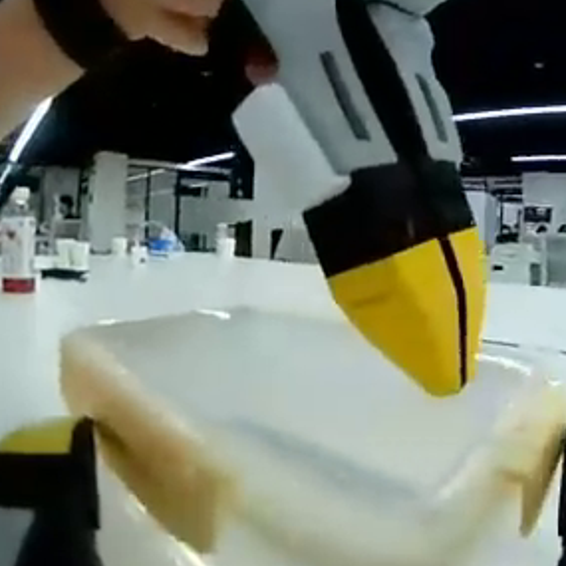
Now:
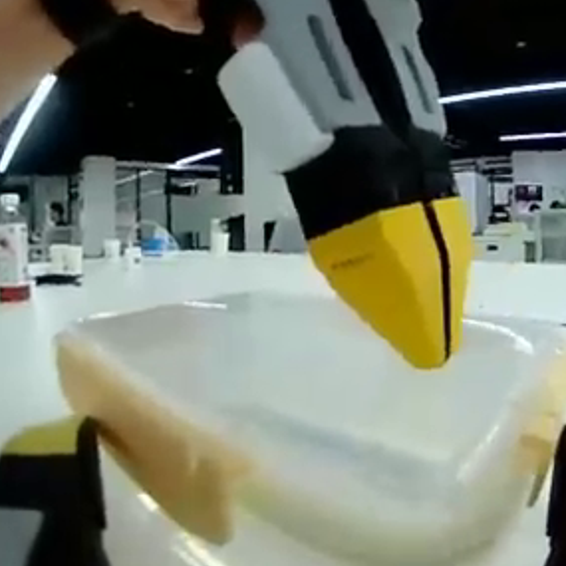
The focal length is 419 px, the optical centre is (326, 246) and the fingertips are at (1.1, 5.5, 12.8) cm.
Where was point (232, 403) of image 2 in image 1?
[227, 414]
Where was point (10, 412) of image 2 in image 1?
[8, 406]
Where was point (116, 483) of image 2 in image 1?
[110, 484]
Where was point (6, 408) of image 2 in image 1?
[4, 401]
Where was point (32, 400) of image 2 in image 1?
[30, 396]
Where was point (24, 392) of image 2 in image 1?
[23, 386]
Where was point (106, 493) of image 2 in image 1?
[100, 494]
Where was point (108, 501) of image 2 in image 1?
[102, 502]
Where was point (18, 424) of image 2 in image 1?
[15, 420]
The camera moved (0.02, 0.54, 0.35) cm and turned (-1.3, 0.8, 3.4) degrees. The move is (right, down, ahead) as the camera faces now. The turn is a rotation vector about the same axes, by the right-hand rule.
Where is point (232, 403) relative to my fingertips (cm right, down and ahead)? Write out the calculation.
In image 1: (227, 414)
Lens distortion: too large to triangulate
Estimated depth: about 11.2 cm
Right of the camera: about -2.7 cm
Down from the camera: about 4.5 cm
From the fingertips = (right, down, depth) - fingertips = (-2.7, 4.5, 11.2) - (1.1, 5.5, 12.8) = (-3.8, -1.0, -1.6) cm
Would closing now pinch that exact spot? maybe
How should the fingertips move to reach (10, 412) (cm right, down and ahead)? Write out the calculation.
In image 1: (8, 406)
Lens distortion: too large to triangulate
Estimated depth: about 20.4 cm
Right of the camera: about -21.2 cm
Down from the camera: about 11.1 cm
From the fingertips = (right, down, depth) - fingertips = (-21.2, 11.1, 20.4) - (1.1, 5.5, 12.8) = (-22.3, 5.6, 7.6) cm
Would closing now pinch that exact spot? no
